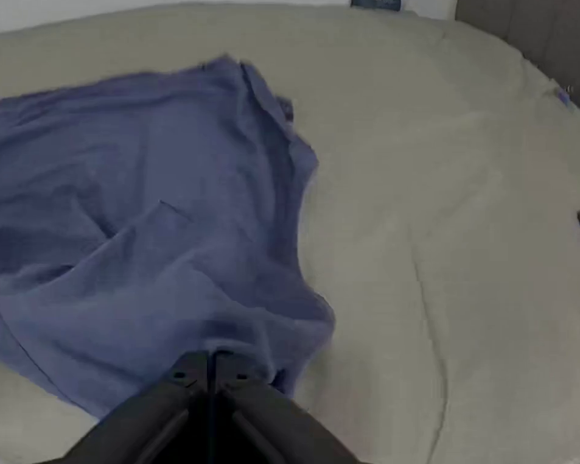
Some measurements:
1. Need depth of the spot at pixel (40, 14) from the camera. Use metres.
The z-distance from the camera to the spot at pixel (40, 14) is 0.856 meters.
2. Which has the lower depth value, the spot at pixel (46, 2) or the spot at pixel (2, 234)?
Between the spot at pixel (46, 2) and the spot at pixel (2, 234), the one more in the foreground is the spot at pixel (2, 234).
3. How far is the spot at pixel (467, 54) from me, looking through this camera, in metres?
Along the camera's viewing axis, the spot at pixel (467, 54) is 0.653 meters out.
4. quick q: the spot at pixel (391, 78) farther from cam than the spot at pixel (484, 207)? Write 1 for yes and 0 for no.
1
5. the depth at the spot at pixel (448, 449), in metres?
Seen from the camera, the spot at pixel (448, 449) lies at a depth of 0.199 meters.
